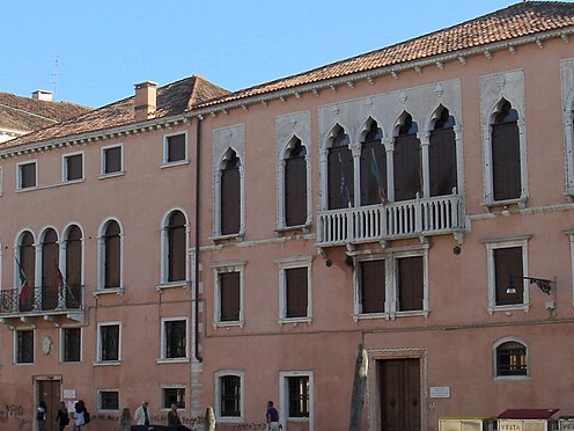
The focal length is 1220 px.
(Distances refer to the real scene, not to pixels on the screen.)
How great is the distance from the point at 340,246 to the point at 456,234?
3039mm

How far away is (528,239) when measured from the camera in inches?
951

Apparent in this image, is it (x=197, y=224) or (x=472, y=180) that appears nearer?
(x=472, y=180)

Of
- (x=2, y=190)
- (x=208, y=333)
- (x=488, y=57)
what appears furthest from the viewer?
(x=2, y=190)

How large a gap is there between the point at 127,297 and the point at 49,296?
9.73 ft

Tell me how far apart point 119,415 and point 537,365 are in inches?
487

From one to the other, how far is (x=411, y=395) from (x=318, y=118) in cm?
666

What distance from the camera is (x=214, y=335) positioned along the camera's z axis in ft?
97.9

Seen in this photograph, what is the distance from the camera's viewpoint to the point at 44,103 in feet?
155

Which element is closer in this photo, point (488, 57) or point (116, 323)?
point (488, 57)

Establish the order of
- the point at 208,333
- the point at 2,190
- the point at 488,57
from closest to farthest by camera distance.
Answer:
the point at 488,57 < the point at 208,333 < the point at 2,190

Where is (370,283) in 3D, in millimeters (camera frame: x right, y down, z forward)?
(1842, 1486, 26839)

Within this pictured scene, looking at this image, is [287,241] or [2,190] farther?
[2,190]

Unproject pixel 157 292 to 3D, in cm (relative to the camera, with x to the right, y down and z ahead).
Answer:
(-328, 196, 3120)

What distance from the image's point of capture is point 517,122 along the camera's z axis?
2460 centimetres

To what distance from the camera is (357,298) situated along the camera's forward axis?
26799mm

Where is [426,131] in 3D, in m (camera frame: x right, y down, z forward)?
(2.96, -1.78, 25.93)

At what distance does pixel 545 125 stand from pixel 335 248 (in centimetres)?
569

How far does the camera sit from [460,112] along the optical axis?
2541cm

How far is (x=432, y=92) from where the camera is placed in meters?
25.9

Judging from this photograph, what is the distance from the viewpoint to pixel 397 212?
85.1 feet

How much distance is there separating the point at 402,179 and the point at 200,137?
642cm

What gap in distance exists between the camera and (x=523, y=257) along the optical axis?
24.2 m
